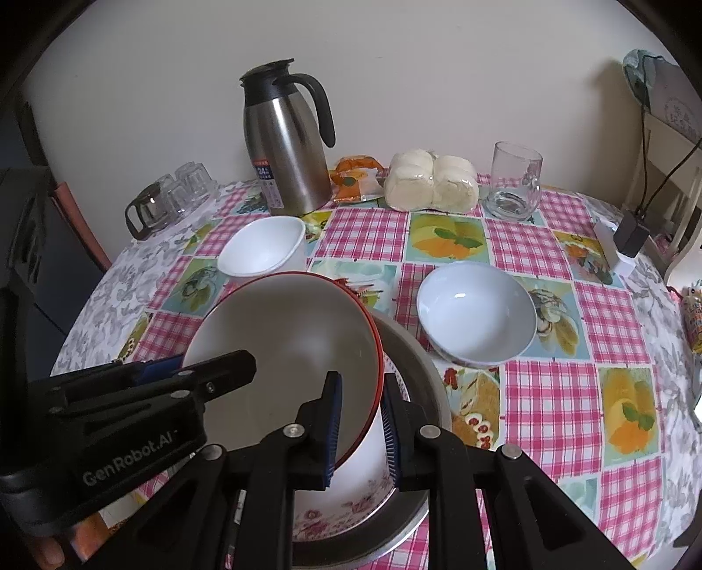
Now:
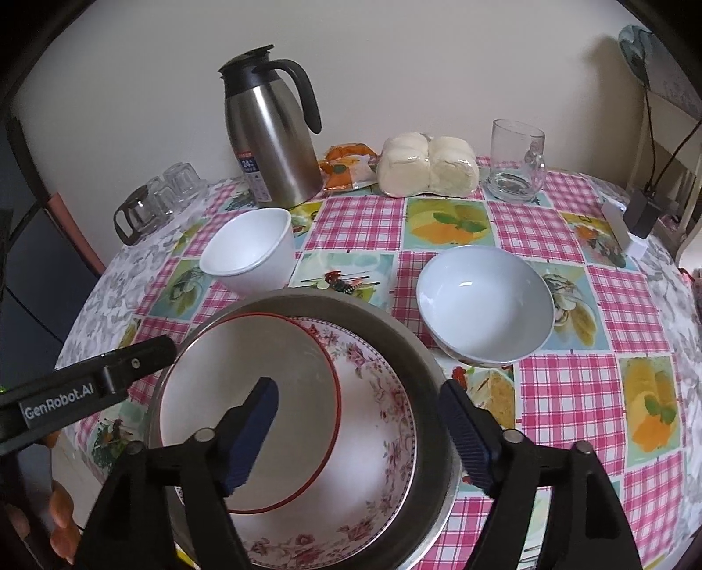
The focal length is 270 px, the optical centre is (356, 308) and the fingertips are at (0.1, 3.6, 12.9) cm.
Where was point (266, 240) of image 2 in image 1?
[282, 246]
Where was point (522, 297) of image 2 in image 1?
[510, 309]
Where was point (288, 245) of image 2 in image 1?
[301, 252]
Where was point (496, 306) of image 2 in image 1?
[486, 316]
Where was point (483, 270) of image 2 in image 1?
[476, 284]
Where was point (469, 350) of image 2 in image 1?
[461, 353]
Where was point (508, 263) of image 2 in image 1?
[499, 279]
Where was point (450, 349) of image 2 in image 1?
[444, 352]
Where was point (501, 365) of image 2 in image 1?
[488, 367]
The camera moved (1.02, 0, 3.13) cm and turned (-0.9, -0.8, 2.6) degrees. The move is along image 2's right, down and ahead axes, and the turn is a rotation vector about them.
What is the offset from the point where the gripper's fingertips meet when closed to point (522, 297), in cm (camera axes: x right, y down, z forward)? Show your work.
Same point in image 1: (510, 309)
Lens distortion: too large to triangulate
Estimated depth ~ 20.6 cm
Right of the camera ~ 14.7 cm
Down from the camera ~ -1.0 cm
Offset = (right, down, depth) - fingertips = (14.7, -1.0, 20.6) - (0.1, 3.6, 12.9) = (14.6, -4.6, 7.7) cm
Between the fingers? no
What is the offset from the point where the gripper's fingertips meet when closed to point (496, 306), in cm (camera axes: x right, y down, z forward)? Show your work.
Same point in image 1: (486, 316)
Lens distortion: too large to triangulate
Estimated depth ~ 22.3 cm
Right of the camera ~ 12.8 cm
Down from the camera ~ -0.2 cm
Offset = (right, down, depth) - fingertips = (12.8, -0.2, 22.3) - (0.1, 3.6, 12.9) = (12.7, -3.8, 9.4) cm
Between the fingers? no
